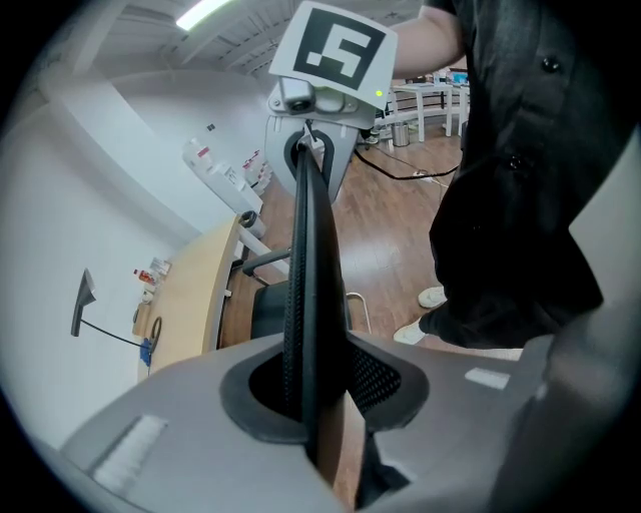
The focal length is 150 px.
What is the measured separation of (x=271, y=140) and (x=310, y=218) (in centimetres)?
9.6

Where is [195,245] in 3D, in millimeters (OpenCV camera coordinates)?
(-730, -52, 737)

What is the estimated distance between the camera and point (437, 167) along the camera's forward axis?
1312 millimetres

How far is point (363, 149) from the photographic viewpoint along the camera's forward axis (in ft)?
6.63

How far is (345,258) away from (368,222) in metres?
0.40

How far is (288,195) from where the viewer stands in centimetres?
211.1

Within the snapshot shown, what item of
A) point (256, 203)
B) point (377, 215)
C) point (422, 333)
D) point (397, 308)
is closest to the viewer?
point (422, 333)

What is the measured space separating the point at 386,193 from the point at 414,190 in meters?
0.28

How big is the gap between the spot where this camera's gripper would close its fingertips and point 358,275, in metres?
1.04

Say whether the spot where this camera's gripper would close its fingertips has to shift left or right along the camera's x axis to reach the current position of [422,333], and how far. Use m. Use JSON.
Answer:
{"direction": "right", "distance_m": 0.577}

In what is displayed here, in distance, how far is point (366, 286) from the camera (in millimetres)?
1046

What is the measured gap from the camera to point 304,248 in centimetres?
9.1

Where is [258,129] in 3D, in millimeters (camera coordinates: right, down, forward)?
(-1743, -3574, 3384)

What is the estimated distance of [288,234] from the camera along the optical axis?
5.446 feet

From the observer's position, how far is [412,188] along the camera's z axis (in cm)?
130.5

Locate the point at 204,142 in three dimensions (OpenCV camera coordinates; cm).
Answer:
(-173.7, -169.3, 161.6)

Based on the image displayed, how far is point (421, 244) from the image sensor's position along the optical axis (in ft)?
3.35

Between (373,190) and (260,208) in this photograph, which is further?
(260,208)

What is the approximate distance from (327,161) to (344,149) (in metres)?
0.02

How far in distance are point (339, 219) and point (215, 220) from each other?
4.287 ft

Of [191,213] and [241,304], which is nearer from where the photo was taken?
[191,213]

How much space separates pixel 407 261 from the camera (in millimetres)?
1011

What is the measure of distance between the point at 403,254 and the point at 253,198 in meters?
2.11

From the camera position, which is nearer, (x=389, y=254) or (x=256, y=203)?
(x=389, y=254)

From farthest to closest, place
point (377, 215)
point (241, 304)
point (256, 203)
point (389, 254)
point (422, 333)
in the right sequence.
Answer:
point (256, 203)
point (241, 304)
point (377, 215)
point (389, 254)
point (422, 333)

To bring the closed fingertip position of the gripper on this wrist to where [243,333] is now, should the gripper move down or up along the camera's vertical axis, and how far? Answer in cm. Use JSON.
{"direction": "down", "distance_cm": 70.3}

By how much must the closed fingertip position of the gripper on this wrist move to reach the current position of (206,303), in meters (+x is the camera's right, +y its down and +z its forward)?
(-0.409, 0.118, 0.336)
